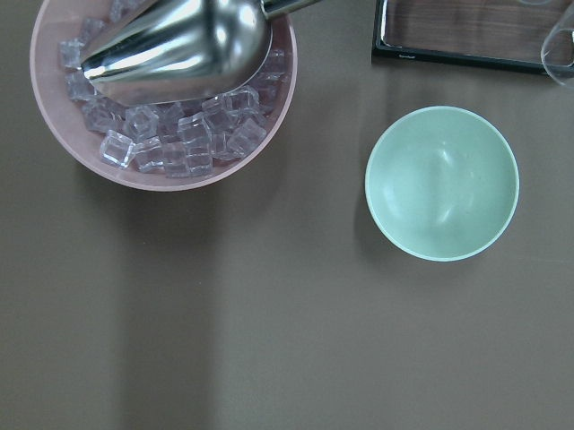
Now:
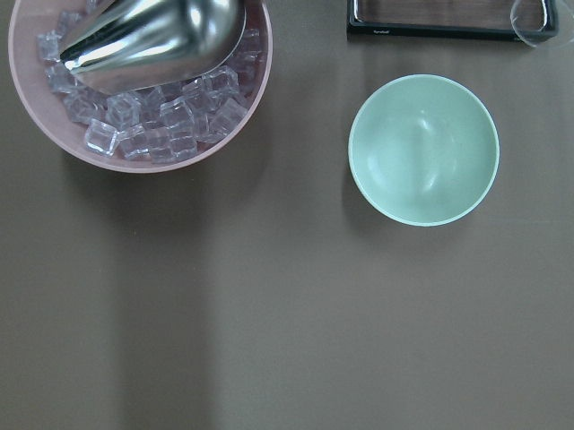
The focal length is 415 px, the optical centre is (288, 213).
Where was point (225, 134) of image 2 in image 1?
[242, 154]
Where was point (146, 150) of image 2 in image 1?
[161, 164]
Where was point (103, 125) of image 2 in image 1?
[119, 137]
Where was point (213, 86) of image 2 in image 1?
[234, 104]
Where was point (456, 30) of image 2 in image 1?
[484, 61]
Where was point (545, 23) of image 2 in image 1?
out of view
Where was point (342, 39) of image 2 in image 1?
[366, 61]
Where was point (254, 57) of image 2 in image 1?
[277, 77]
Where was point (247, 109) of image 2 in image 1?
[266, 131]
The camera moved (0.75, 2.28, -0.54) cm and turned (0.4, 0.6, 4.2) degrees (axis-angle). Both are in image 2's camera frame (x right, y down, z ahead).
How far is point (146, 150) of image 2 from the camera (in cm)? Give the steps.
Match in image 1: (161, 164)
Lens distortion: small
Without the rotation = (161, 164) rotated by (-0.4, -0.6, -4.2) degrees = (153, 176)
Disparity in y = 176 - 150 = 26 px
Pixels from centre = 176 - 213 = -37 px
Depth = (focal length · move down - pixels from centre · move ahead) / disparity = (415 · 2.28 - (-37) · (-0.54)) / 26 = (946.2 - 19.98) / 26 = 926.22 / 26 = 35.6 cm
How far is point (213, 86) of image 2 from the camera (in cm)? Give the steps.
Match in image 1: (234, 104)
Lens distortion: small
Without the rotation = (234, 104) rotated by (-0.4, -0.6, -4.2) degrees = (222, 111)
Disparity in y = 111 - 86 = 25 px
Pixels from centre = 111 - 213 = -102 px
Depth = (focal length · move down - pixels from centre · move ahead) / disparity = (415 · 2.28 - (-102) · (-0.54)) / 25 = (946.2 - 55.08) / 25 = 891.12 / 25 = 35.6 cm
